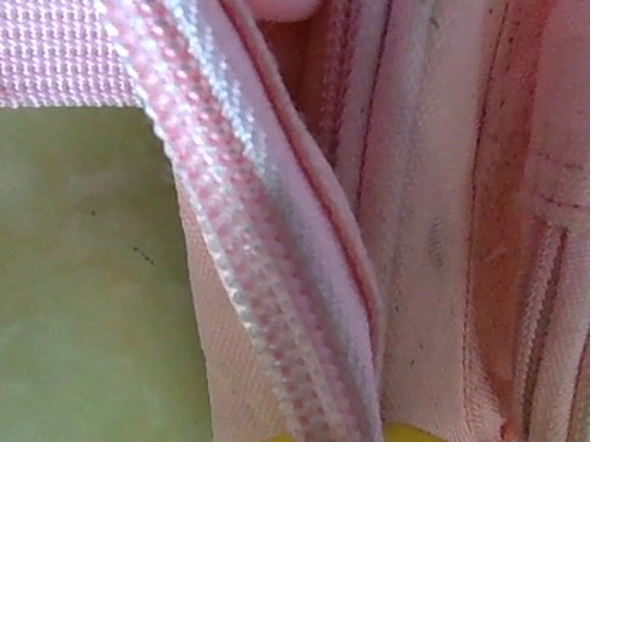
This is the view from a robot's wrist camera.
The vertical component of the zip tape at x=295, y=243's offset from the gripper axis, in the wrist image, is 3.9 centimeters up.
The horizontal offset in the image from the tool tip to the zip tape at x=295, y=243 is 0.6 centimeters to the left.
